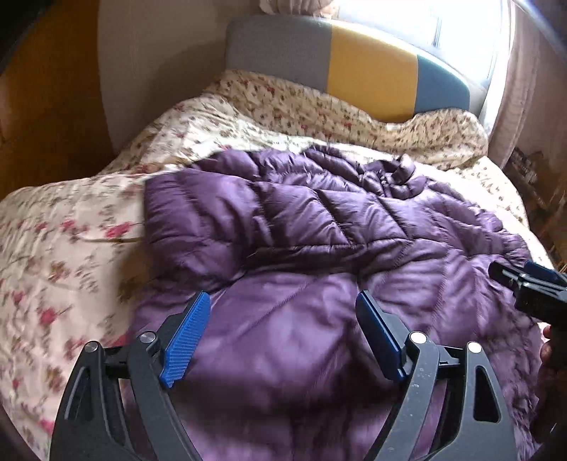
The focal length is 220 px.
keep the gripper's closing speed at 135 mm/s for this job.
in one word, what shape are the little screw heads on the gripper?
round
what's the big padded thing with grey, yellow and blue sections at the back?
a padded headboard
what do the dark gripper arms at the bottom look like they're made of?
they look like black plastic with some metal screws.
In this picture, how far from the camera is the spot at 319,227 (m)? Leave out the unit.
0.146
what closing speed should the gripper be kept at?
the gripper should close at 135 mm/s.
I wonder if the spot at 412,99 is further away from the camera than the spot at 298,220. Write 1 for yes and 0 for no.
1
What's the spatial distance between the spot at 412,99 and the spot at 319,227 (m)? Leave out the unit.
0.876
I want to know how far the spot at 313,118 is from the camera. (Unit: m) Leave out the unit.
0.665
